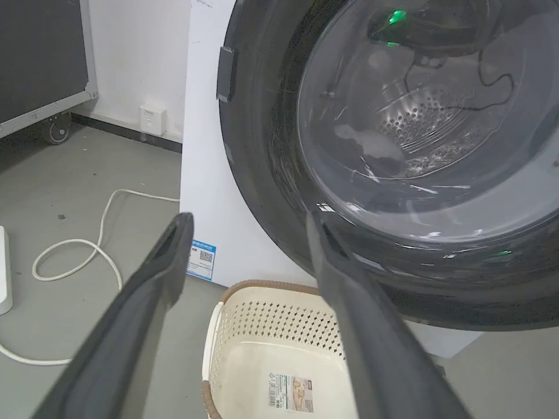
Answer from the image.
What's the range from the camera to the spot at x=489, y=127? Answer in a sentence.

In camera coordinates, the spot at x=489, y=127 has a depth of 382 mm.

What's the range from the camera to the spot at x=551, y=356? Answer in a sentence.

In camera coordinates, the spot at x=551, y=356 has a depth of 717 mm.

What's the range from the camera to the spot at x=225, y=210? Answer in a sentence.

In camera coordinates, the spot at x=225, y=210 has a depth of 494 mm.

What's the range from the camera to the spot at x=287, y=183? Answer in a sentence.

In camera coordinates, the spot at x=287, y=183 has a depth of 414 mm.

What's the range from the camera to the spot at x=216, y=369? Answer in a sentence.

In camera coordinates, the spot at x=216, y=369 has a depth of 461 mm.

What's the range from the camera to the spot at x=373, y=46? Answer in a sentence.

In camera coordinates, the spot at x=373, y=46 has a depth of 352 mm.

